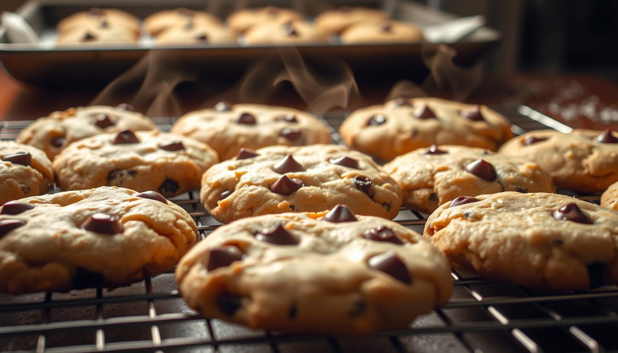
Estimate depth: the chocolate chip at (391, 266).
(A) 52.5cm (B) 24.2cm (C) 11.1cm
B
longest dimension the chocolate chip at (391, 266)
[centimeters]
1.2cm.
